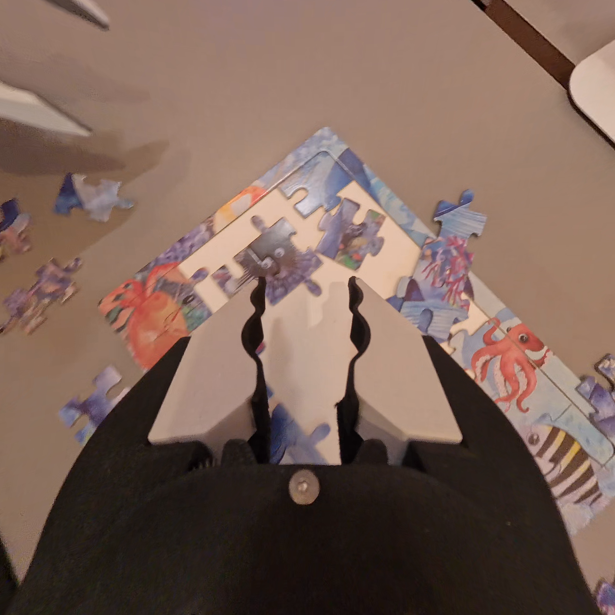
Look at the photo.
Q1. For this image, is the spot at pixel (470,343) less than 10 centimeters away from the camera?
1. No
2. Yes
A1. 1

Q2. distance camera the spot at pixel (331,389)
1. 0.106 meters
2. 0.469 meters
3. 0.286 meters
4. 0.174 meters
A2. 4

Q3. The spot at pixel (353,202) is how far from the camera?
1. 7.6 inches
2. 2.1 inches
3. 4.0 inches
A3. 1

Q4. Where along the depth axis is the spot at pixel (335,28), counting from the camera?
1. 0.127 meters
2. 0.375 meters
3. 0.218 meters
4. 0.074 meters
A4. 3

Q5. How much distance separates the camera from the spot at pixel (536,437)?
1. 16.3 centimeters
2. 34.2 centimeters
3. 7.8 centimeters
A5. 1

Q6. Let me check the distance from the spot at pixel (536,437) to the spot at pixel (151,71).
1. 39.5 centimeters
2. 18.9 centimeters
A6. 1

